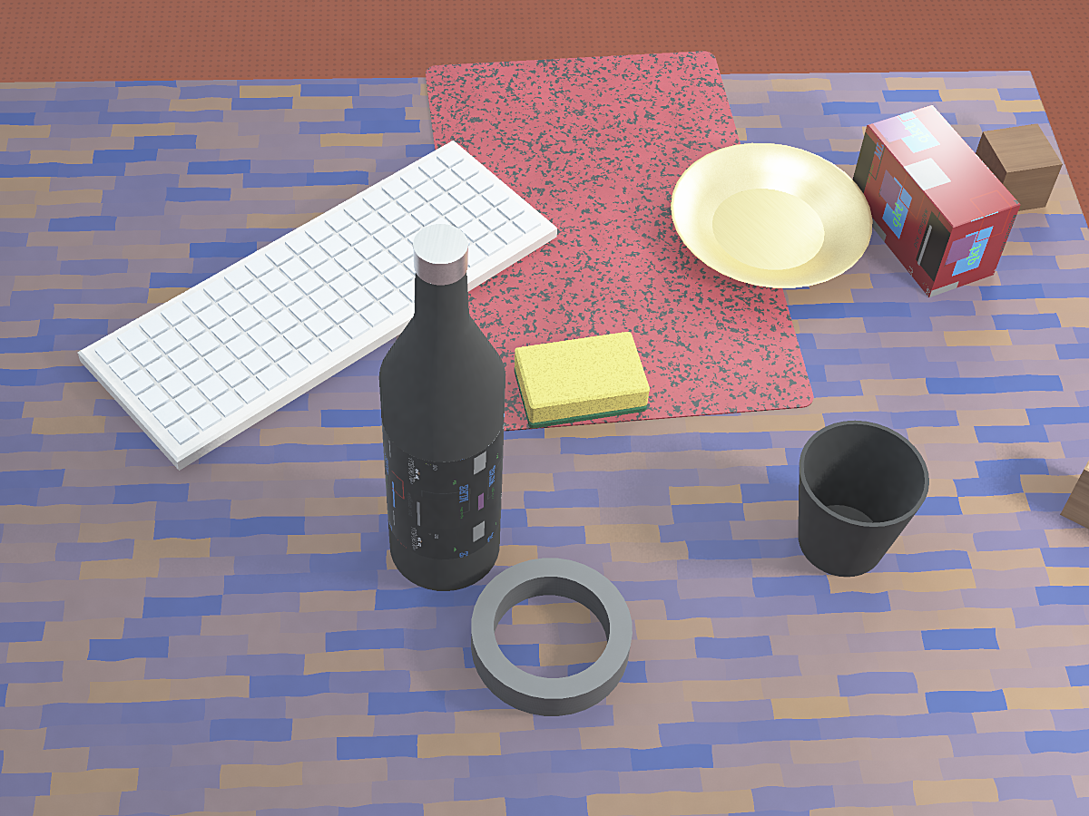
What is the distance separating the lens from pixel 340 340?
1206mm

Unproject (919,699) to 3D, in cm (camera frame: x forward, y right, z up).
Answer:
(106.4, 24.6, -19.1)

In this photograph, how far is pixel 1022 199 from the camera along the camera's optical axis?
4.375 feet

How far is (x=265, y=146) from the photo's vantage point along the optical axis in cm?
135.5

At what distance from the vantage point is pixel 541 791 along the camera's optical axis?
101.4 cm

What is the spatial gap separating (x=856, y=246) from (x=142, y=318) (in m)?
0.555

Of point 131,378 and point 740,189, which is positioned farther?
point 740,189

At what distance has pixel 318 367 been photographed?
1193 millimetres

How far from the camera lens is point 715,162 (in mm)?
1336

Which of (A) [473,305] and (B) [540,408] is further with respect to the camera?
(A) [473,305]

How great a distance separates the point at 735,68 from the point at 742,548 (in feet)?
5.260

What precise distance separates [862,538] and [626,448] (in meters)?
0.197

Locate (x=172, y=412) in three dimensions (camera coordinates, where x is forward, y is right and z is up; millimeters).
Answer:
(1159, -265, -3)

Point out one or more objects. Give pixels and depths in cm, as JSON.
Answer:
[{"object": "sponge", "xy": [581, 380], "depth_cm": 117.9}, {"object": "plate", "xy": [771, 215], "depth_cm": 132.2}]

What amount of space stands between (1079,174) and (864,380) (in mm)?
1412

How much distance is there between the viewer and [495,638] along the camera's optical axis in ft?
3.449

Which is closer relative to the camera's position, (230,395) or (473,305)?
(230,395)

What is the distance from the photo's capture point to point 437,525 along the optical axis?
1.036 metres
